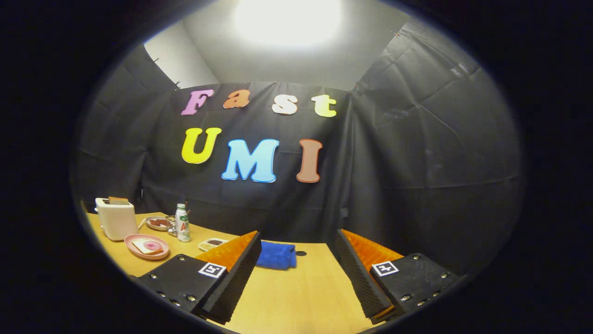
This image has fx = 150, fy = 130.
**Question:** In the actual world, the surface at (235,152) is how far from the surface at (181,111)? In centimetres, please. Number only.
**Answer:** 60.4

**Question:** Looking at this photo, what's the depth of the surface at (235,152)? In centimetres, please. Number only.
**Answer:** 67.4

**Question:** Could you tell me how far apart the surface at (256,151) and the surface at (271,157) really are? In centimetres, please. Number only.
**Answer:** 8.1

**Question:** Say the depth of the surface at (309,221). In centimetres, please. Number only.
**Answer:** 65.7

**Question:** What's the z-distance of the surface at (305,140) from the camera? In centimetres, please. Number only.
**Answer:** 69.2

**Question:** what depth is the surface at (204,210) at
In centimetres, please. Number only.
**Answer:** 62.1

**Question:** Under 30 cm from the camera, the surface at (256,151)? Yes or no?
**Answer:** No

